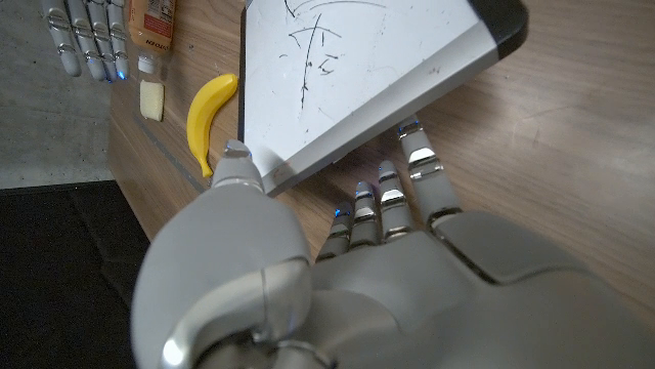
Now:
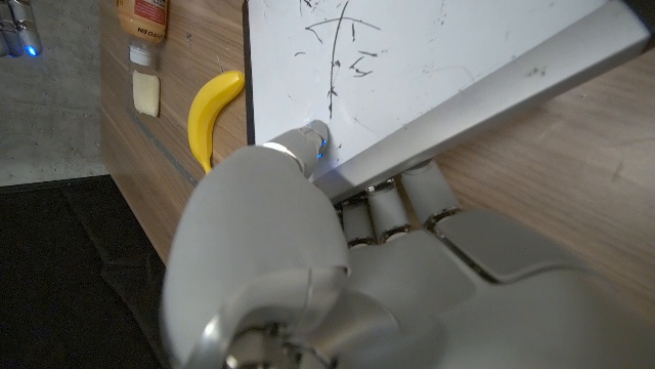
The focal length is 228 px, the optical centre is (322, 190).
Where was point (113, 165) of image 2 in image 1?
[118, 170]
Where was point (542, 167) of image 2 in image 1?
[481, 140]
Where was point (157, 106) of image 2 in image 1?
[161, 111]
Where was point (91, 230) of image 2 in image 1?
[94, 229]
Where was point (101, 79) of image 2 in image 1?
[112, 90]
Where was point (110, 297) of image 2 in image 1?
[107, 292]
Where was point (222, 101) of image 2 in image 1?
[218, 102]
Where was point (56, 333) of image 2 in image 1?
[55, 322]
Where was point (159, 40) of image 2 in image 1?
[164, 51]
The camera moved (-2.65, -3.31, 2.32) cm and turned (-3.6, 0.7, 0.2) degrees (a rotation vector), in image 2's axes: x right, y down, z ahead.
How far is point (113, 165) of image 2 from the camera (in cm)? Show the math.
In image 1: (118, 170)
Lens distortion: small
Without the rotation = (118, 170) rotated by (3.6, -0.7, -0.2) degrees = (111, 156)
Disparity in y = 156 - 165 = -9 px, too small to triangulate
Depth ~ 71.5 cm
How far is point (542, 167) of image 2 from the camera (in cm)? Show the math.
In image 1: (481, 140)
Lens distortion: small
Without the rotation = (481, 140) rotated by (3.6, -0.7, -0.2) degrees = (479, 125)
Disparity in x = 479 - 542 = -63 px
Pixels from centre = 479 - 322 = 157 px
Depth = (focal length * move right - pixels from centre * move ahead) / disparity = (228 * (-2.65) - 157 * 2.32) / (-63) = (-604.2 - 364.24) / (-63) = -968.44 / (-63) = 15.4 cm
